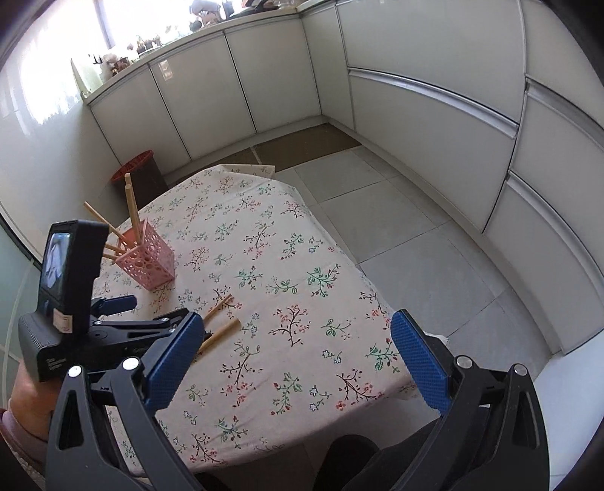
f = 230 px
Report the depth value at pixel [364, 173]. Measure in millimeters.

Around 882 millimeters

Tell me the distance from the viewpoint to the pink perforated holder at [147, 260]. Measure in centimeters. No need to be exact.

Around 33 centimeters

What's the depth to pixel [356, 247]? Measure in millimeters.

Around 661 millimeters

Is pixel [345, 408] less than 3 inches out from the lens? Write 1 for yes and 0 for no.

0

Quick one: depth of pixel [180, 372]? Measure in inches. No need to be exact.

Around 3 inches

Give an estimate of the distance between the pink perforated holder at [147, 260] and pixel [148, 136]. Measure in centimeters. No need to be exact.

Around 104 centimeters

